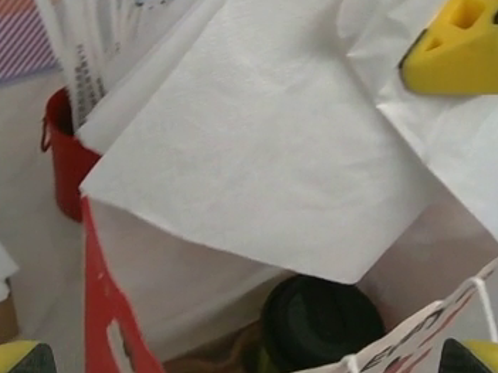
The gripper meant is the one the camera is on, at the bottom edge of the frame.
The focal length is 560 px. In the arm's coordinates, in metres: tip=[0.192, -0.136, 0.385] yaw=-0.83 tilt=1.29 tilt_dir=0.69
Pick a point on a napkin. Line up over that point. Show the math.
Napkin: pixel (280, 101)
Spot straight below the gripper: below the picture
Gap right in the picture ≈ 0.017 m
Gap up in the picture ≈ 0.112 m
Picture right, in the arm's axes = (cos(yaw), sin(yaw)) = (cos(-0.83), sin(-0.83)) = (0.675, -0.738)
Picture up, in the arm's axes = (-sin(yaw), cos(yaw)) = (0.738, 0.675)
Move = gap right · picture right + gap up · picture up = 0.017 · (0.675, -0.738) + 0.112 · (0.738, 0.675) = (0.094, 0.063) m
Goal = tip + move = (0.192, -0.136) + (0.094, 0.063) = (0.286, -0.073) m
Length of the move = √(0.094² + 0.063²) = 0.113 m
Lined up before moving (within 0.02 m)? 0.113 ≥ 0.02, so no
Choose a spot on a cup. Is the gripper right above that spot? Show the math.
Cup: pixel (319, 321)
Spot straight below the gripper: below the picture
Gap right in the picture ≈ 0.097 m
Gap up in the picture ≈ 0.165 m
Picture right, in the arm's axes = (cos(yaw), sin(yaw)) = (cos(-0.83), sin(-0.83)) = (0.675, -0.738)
Picture up, in the arm's axes = (-sin(yaw), cos(yaw)) = (0.738, 0.675)
Move = gap right · picture right + gap up · picture up = 0.097 · (0.675, -0.738) + 0.165 · (0.738, 0.675) = (0.187, 0.040) m
Goal = tip + move = (0.192, -0.136) + (0.187, 0.040) = (0.379, -0.096) m
Length of the move = √(0.187² + 0.040²) = 0.191 m
Lined up (within 0.02 m)? 0.191 ≥ 0.02, so no
